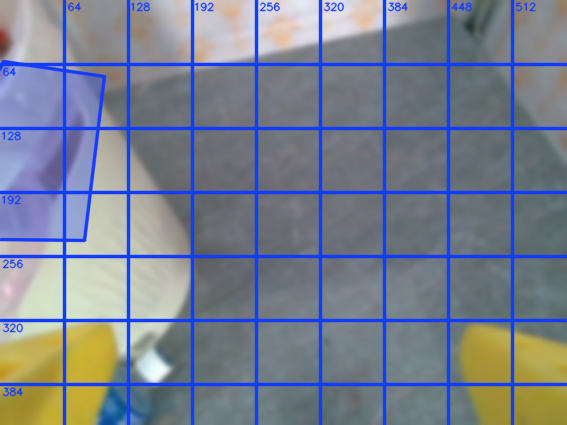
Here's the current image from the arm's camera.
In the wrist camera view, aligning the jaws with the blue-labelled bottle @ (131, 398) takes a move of 5.7 inches to the left and 8.8 inches down.
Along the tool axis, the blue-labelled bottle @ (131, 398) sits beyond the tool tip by 5.5 inches.
